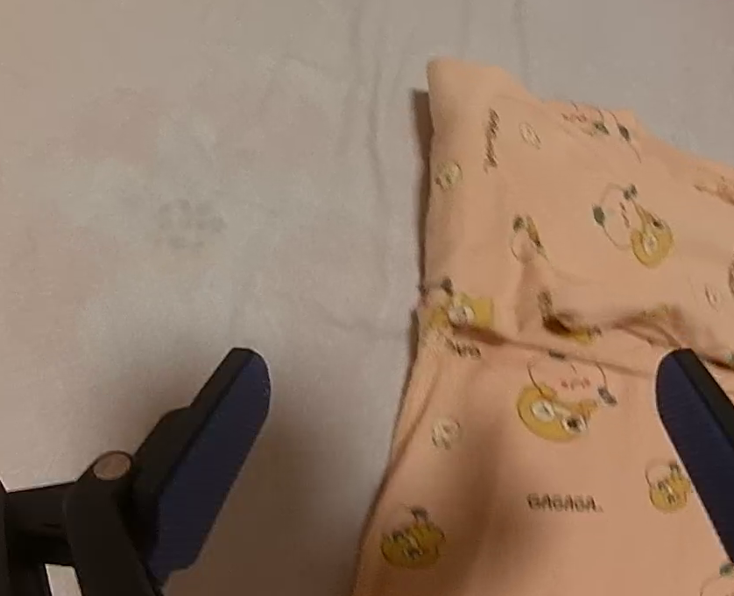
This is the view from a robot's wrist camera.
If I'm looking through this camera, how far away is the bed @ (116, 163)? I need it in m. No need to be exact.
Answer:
~0.23 m
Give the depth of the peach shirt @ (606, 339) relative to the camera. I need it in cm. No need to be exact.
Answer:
~23 cm
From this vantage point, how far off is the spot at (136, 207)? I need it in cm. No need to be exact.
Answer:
~22 cm
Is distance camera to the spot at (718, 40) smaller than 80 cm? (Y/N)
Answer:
Y
